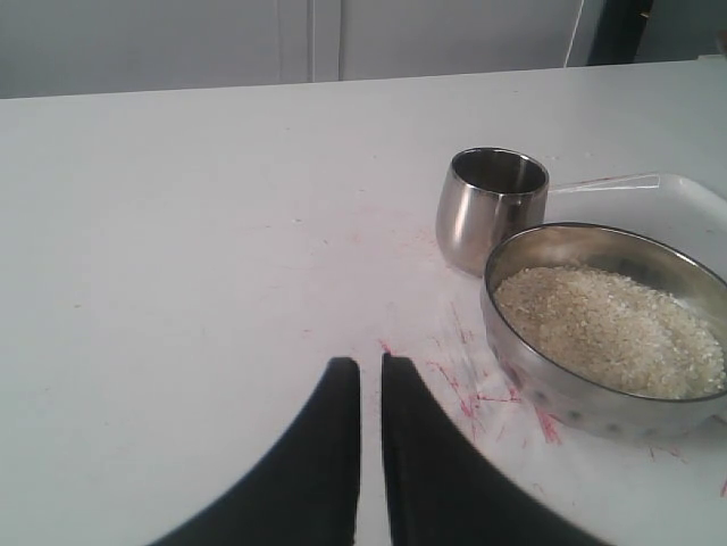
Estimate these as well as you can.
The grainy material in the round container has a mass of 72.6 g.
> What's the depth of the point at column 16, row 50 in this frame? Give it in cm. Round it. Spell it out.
eighty-one centimetres
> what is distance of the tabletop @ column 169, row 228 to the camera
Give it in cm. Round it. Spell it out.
fifty centimetres
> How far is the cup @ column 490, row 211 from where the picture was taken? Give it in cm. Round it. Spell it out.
forty-three centimetres
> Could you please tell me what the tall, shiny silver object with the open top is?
A metal cup
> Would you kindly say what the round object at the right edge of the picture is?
It is a shallow metal bowl or pan with a pale, grainy material inside.
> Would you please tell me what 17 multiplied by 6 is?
17 multiplied by 6 is 102.
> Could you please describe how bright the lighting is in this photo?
Bright and fairly even
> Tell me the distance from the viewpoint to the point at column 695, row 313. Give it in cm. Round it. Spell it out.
thirty-nine centimetres
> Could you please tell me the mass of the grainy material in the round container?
72.6 g
